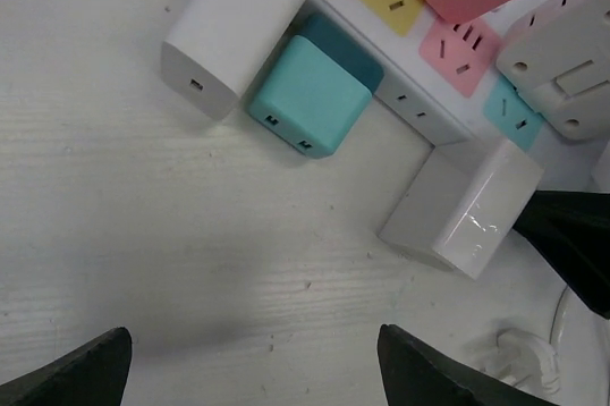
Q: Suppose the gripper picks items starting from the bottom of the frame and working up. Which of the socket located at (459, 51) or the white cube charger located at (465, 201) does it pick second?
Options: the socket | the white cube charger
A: the socket
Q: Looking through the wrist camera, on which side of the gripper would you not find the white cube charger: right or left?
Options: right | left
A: left
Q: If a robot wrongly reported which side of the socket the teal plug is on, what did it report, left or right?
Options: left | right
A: right
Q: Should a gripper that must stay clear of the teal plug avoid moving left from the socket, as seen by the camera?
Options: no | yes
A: yes
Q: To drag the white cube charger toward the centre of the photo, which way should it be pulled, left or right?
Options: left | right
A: left
